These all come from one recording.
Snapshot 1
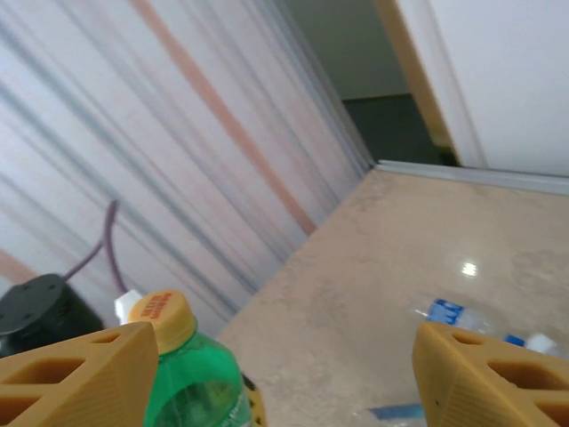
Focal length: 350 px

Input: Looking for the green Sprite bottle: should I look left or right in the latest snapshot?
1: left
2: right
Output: 1
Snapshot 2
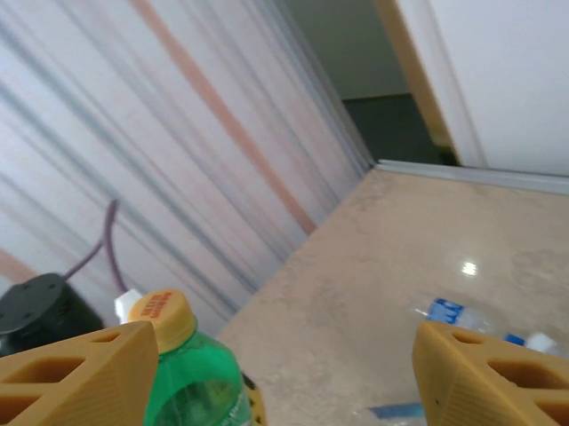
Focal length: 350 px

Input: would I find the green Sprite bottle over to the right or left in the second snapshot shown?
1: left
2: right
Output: 1
